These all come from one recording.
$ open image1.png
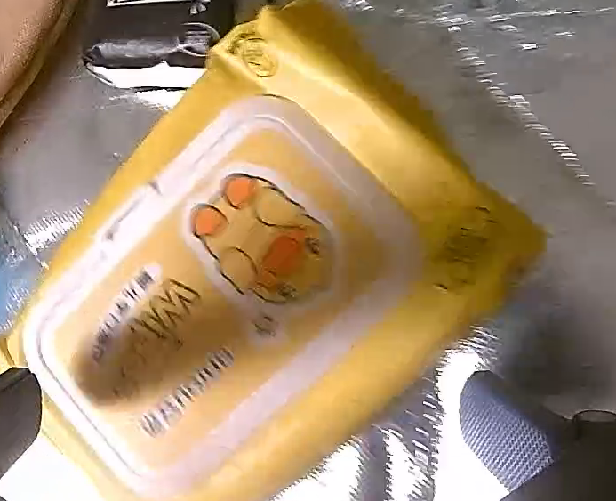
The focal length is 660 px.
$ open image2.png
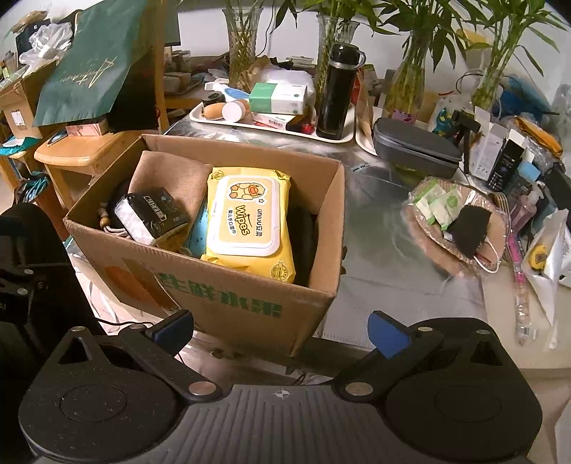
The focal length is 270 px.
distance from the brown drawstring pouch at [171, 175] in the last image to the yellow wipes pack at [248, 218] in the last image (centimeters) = 12.3
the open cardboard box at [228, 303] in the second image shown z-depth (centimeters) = 22.2
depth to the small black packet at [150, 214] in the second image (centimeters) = 21.5
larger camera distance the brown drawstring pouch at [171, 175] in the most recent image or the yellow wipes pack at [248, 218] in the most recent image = brown drawstring pouch
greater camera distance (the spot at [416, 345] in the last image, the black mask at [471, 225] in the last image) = black mask at [471, 225] in the last image
